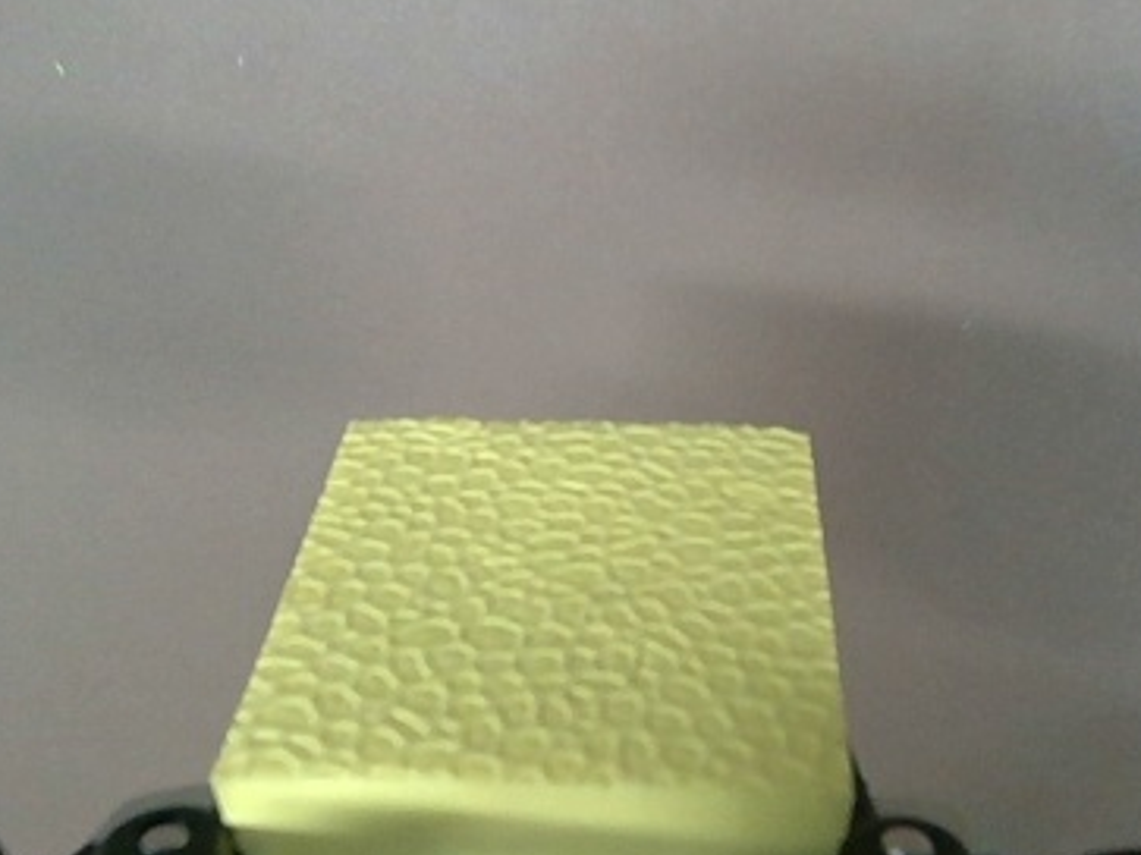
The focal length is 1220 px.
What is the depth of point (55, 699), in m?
0.39
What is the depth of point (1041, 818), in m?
0.38
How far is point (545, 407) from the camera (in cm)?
35.2
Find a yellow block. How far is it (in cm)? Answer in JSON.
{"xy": [532, 774], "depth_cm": 11.2}
